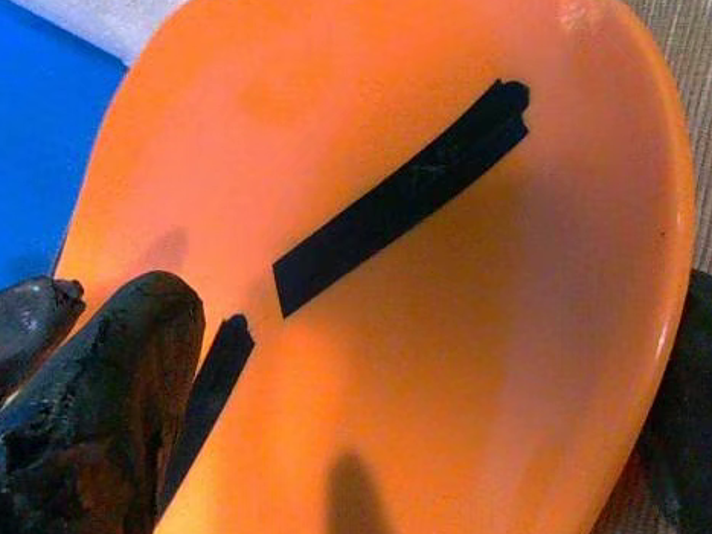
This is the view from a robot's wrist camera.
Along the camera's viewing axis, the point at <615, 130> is 8.5 centimetres out.
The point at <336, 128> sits 15.1 centimetres from the camera.
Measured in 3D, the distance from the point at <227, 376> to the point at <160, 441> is 7.4 centimetres.
